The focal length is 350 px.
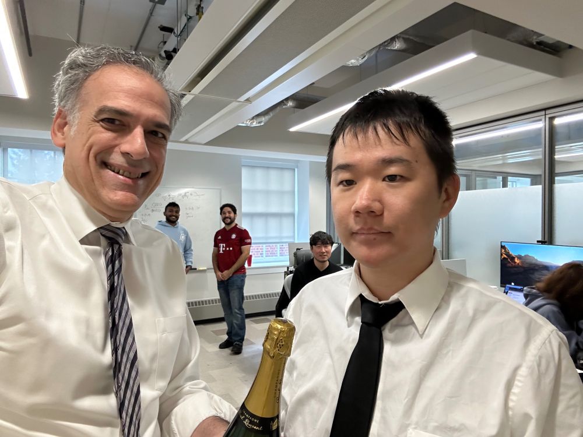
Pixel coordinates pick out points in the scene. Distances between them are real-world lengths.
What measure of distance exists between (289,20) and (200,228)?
15.5 ft

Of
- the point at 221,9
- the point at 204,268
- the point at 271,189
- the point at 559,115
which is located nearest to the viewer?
the point at 221,9

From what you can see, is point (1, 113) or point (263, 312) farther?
point (263, 312)

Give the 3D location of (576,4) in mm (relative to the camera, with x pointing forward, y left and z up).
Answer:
(1967, -1585, 1193)

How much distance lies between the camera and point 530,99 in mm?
3600

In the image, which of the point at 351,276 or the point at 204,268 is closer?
the point at 351,276

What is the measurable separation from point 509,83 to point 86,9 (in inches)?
165

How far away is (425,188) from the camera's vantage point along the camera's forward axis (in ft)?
2.48

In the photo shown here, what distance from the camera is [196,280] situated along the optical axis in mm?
6109

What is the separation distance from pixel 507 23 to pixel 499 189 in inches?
72.1

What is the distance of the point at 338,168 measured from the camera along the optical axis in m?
0.80

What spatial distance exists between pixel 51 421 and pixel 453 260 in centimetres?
443

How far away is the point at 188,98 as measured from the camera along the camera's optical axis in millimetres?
3357

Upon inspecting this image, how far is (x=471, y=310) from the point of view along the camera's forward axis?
0.78 metres

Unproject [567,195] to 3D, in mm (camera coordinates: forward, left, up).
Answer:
(3615, -2825, 236)

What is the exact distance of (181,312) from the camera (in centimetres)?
104

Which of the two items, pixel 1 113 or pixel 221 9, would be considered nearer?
pixel 221 9

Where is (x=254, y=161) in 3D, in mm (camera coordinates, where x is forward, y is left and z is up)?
(7105, 744, 1143)

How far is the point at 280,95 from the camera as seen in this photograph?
134 inches

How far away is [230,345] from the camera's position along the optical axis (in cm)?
476

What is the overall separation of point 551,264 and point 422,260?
341 cm

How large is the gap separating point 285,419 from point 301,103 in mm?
4783

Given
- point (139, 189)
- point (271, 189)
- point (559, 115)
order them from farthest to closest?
point (271, 189), point (559, 115), point (139, 189)
